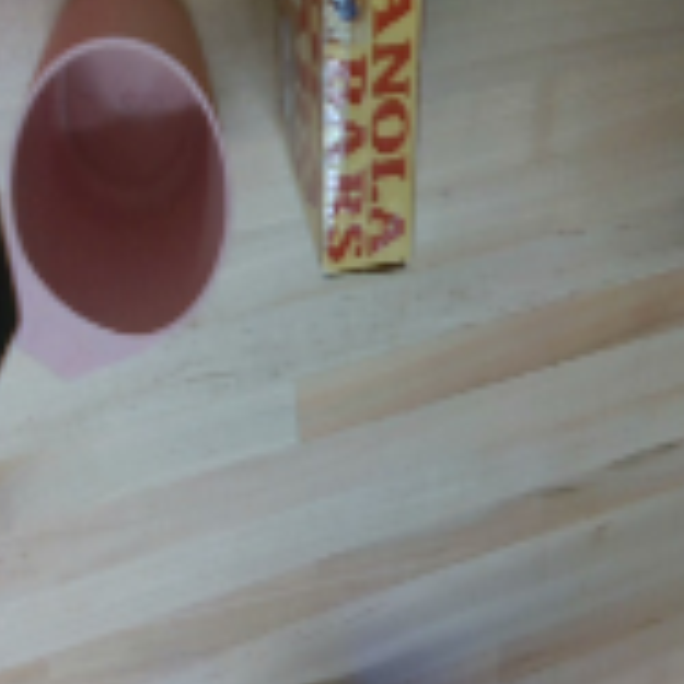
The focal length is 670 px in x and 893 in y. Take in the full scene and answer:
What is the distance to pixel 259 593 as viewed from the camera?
1.449 feet

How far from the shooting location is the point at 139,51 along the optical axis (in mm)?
325

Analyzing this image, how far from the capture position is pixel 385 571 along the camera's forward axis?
18.17 inches

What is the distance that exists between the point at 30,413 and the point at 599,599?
414 millimetres

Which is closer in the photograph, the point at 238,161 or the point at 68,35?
the point at 68,35

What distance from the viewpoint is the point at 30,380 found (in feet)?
1.176

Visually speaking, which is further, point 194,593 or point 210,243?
point 194,593

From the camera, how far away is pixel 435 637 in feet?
1.618

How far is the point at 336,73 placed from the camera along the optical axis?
22.7 centimetres

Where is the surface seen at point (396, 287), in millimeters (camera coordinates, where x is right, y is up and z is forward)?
(32, 24, 393)

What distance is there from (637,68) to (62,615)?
0.413 meters

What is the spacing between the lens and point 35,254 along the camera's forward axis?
0.249m

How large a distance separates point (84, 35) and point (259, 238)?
0.139m

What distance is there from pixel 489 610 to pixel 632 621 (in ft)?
0.429

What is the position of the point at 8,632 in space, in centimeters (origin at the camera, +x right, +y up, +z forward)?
(-19.8, -12.9, 40.5)

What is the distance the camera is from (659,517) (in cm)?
50.8

